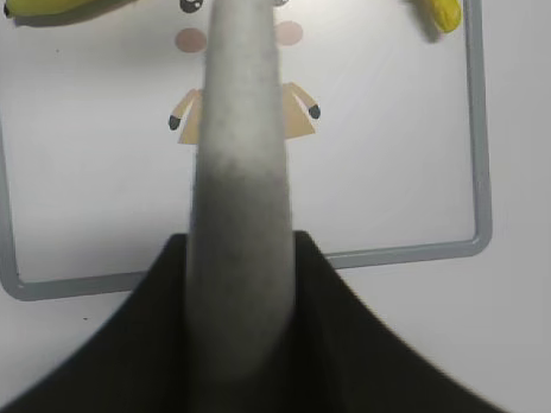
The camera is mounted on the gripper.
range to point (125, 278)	259 millimeters
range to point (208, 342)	85 millimeters
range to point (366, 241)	266 millimeters
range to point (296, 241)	113 millimeters
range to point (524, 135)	270 millimeters
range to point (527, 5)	260 millimeters
